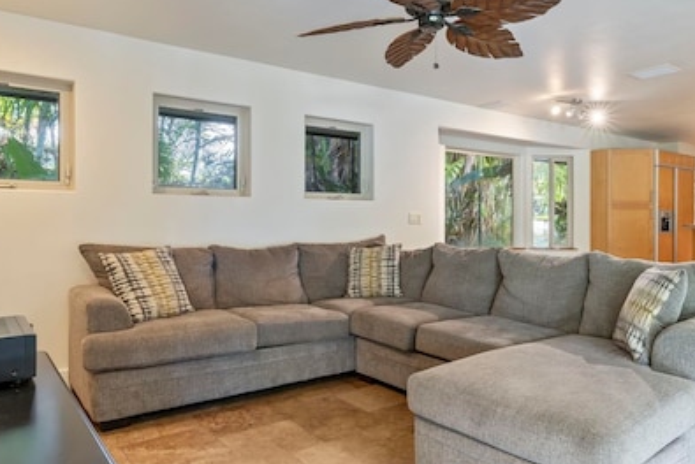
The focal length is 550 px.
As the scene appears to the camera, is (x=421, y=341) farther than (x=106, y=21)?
No

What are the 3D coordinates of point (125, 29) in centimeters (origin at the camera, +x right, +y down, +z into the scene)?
(-142, -132, 387)

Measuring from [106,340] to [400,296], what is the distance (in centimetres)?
202

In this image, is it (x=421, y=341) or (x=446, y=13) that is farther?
(x=421, y=341)

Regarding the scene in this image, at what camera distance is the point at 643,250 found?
689cm

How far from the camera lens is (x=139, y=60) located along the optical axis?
13.4ft

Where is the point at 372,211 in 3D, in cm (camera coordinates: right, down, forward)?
(26, -19, 518)

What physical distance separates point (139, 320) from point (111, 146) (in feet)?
4.40

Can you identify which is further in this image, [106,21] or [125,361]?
[106,21]

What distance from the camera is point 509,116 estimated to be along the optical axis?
20.5ft

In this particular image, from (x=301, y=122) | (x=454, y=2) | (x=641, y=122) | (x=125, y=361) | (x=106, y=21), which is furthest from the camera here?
(x=641, y=122)

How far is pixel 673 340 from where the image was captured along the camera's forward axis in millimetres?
1947

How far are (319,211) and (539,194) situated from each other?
11.8 ft

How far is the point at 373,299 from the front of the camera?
13.5 feet

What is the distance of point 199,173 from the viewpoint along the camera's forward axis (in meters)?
4.45

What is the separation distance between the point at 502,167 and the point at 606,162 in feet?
4.93

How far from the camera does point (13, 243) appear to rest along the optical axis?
3.69 meters

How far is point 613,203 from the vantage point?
274 inches

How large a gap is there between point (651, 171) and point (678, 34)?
3.92m

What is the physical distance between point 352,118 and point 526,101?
6.23 feet

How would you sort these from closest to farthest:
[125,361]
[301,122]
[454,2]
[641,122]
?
1. [454,2]
2. [125,361]
3. [301,122]
4. [641,122]

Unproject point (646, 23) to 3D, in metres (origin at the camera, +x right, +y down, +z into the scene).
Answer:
(1.91, -1.33, 3.30)

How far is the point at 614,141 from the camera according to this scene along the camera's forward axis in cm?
749
